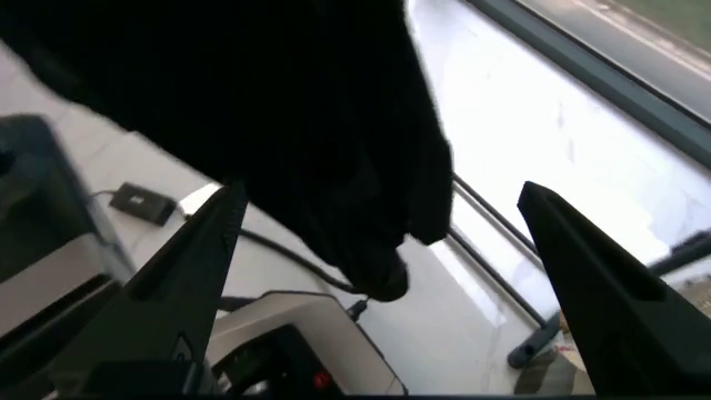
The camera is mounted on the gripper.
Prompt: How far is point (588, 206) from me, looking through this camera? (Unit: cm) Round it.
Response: 102 centimeters

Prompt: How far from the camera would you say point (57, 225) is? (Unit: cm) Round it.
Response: 32 centimeters

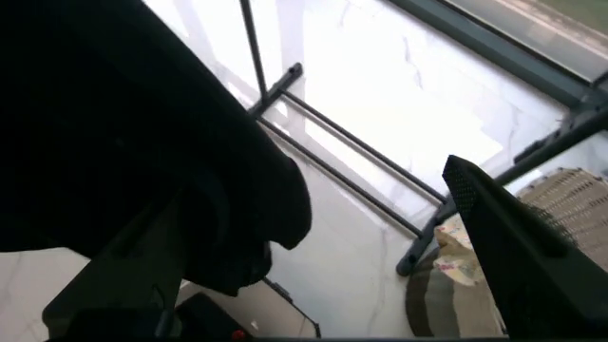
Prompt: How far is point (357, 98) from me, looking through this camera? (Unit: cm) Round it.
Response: 108 centimeters

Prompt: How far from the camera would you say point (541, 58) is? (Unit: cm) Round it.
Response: 104 centimeters

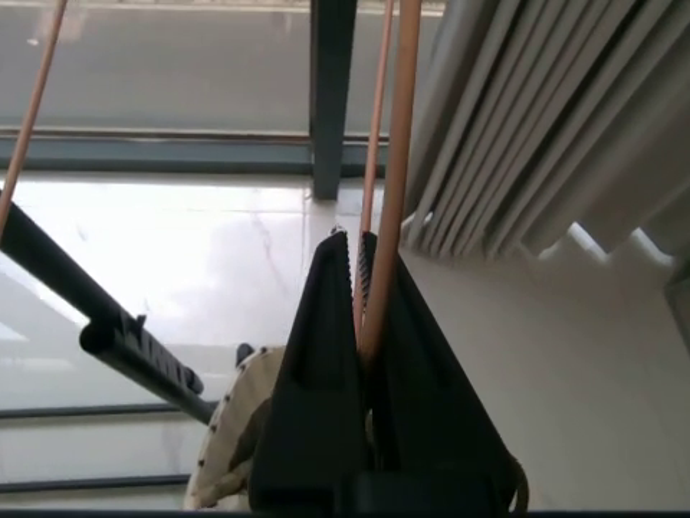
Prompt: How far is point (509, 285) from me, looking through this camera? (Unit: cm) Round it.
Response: 115 centimeters

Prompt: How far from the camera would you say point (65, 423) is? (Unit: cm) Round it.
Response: 92 centimeters

